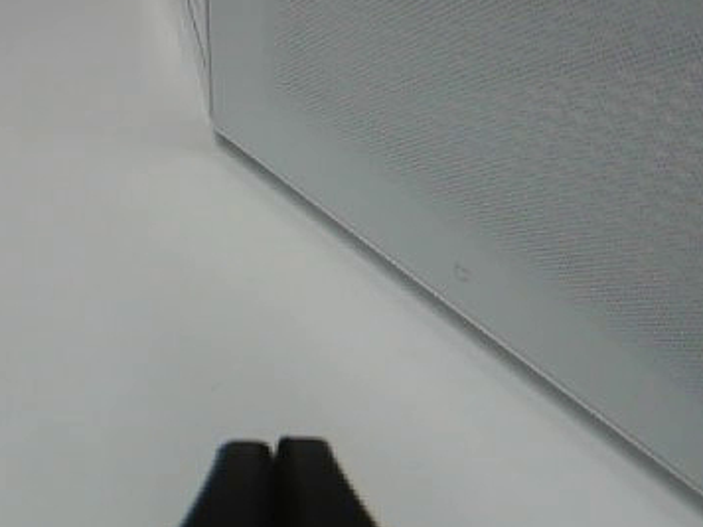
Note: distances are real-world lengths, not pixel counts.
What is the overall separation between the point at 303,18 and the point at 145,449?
20.3cm

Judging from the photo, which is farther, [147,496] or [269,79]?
[269,79]

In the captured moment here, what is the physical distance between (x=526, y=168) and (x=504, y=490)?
132 millimetres

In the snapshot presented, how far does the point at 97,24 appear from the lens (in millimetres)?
619

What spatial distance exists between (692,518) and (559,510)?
52 mm

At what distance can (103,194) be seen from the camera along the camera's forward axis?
51.2 centimetres

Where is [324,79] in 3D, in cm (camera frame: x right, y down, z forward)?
(-1.2, -8.5, 44.8)

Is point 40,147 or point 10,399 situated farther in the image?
point 40,147

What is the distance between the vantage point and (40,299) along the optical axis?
461mm

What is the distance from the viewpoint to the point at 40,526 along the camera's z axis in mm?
380

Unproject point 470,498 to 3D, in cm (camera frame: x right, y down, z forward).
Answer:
(4.8, 9.5, 40.3)

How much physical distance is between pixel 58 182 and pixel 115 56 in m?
0.118

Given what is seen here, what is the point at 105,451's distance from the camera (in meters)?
0.405

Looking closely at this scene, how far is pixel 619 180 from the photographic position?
0.350 metres

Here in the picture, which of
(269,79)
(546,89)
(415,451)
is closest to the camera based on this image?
(546,89)

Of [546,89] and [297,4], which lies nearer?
[546,89]

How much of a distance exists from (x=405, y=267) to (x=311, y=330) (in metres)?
0.059

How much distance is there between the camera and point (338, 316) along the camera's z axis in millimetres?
464

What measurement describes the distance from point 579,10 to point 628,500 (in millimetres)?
199

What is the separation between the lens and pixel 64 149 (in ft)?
1.759

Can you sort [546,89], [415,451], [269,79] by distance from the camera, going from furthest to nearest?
1. [269,79]
2. [415,451]
3. [546,89]

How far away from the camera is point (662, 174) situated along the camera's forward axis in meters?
0.335

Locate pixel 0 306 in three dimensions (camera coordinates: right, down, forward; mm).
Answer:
(-168, 21, 455)
